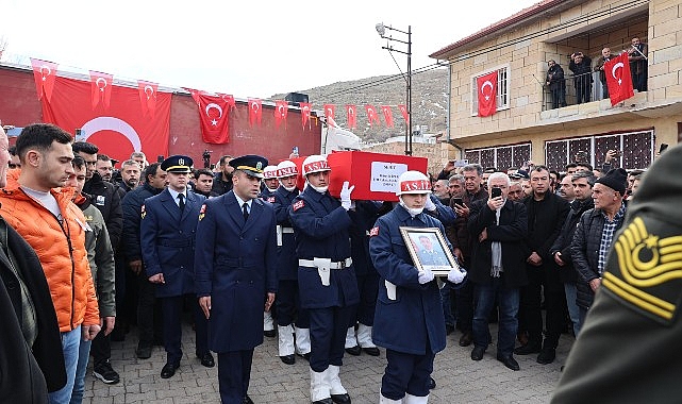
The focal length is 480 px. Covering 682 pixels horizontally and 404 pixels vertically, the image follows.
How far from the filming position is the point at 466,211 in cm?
599

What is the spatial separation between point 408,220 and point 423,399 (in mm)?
1455

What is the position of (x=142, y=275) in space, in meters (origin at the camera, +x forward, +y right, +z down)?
(5.66, -2.36, 0.88)

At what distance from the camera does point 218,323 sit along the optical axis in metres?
4.01

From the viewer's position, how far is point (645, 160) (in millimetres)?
12773

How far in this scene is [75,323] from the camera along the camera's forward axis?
118 inches

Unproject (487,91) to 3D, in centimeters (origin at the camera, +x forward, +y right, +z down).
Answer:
(1664, 513, -384)

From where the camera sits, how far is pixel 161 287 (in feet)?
17.1

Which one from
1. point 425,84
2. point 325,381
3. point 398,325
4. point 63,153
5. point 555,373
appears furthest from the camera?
point 425,84

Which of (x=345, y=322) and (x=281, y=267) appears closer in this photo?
(x=345, y=322)

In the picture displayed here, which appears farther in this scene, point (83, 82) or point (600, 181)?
point (83, 82)

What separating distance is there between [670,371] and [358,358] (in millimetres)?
5379

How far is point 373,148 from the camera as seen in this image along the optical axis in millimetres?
30375

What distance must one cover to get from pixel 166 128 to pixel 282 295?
8436mm

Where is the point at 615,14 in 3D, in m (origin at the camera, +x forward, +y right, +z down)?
(13.01, 7.49, -5.12)

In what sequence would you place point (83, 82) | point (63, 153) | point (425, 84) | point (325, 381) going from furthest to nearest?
point (425, 84), point (83, 82), point (325, 381), point (63, 153)

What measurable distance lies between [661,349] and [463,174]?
6040 mm

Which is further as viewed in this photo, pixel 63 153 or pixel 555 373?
pixel 555 373

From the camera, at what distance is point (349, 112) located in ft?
57.6

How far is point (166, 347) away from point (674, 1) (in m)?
13.4

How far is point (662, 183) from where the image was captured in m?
0.69

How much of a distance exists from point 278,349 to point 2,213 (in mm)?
3880

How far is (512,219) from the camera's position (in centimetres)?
550
